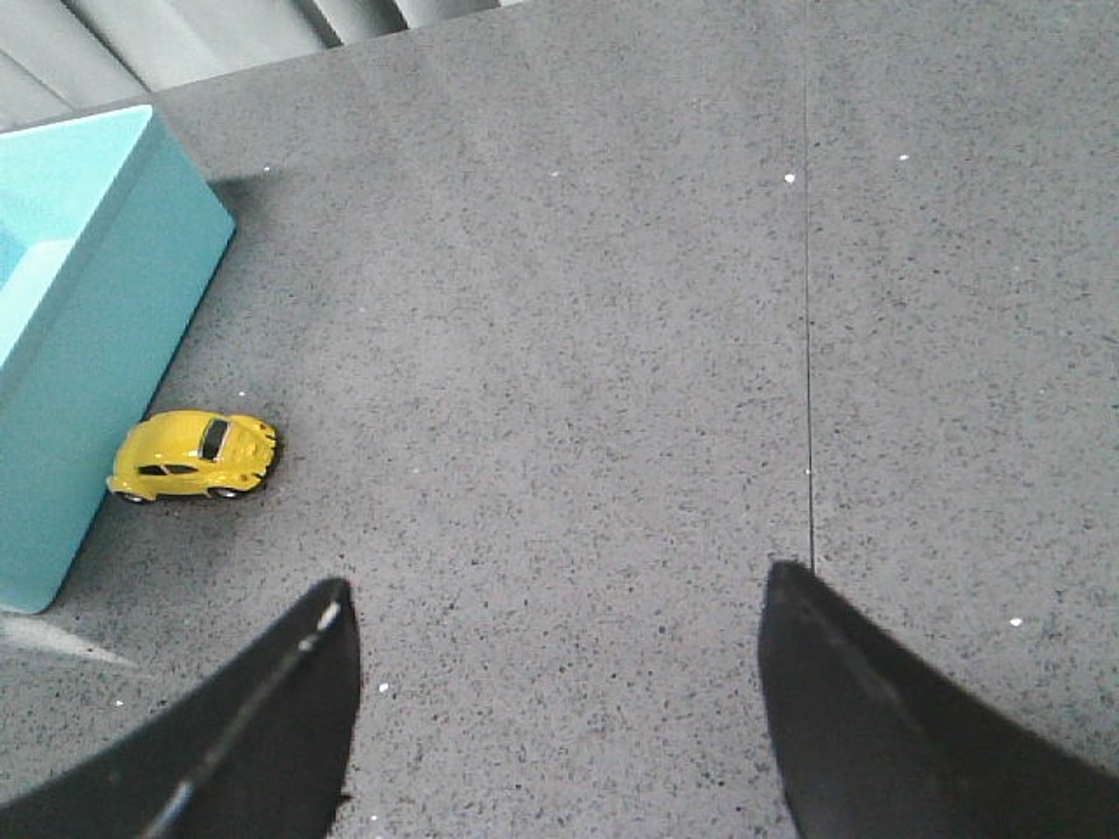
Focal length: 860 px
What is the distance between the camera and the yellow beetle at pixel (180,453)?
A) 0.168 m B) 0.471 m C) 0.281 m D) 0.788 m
B)

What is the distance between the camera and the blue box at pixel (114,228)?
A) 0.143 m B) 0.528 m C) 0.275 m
B)

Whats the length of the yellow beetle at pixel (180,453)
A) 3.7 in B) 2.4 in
A)

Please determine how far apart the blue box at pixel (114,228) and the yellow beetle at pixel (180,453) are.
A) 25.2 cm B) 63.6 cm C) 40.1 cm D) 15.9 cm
D)

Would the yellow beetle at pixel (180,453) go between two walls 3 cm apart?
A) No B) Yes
A)

